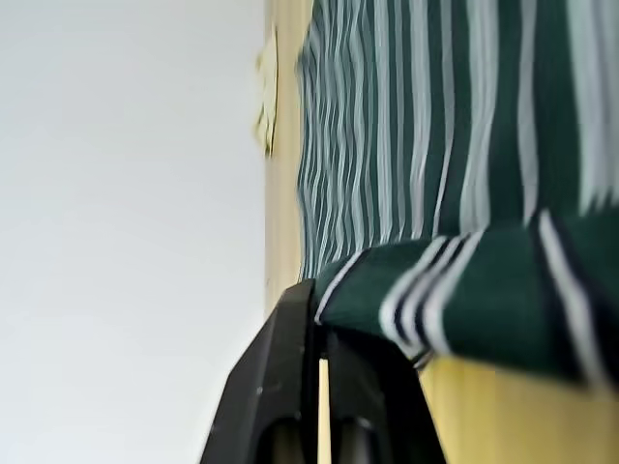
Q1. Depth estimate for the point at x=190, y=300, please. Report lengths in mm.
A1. 636

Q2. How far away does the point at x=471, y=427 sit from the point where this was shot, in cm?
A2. 11.5

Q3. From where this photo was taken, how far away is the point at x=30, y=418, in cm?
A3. 51.5

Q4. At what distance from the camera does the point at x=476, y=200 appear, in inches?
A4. 3.9

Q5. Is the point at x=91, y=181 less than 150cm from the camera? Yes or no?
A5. Yes

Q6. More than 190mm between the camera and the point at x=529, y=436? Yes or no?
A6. No

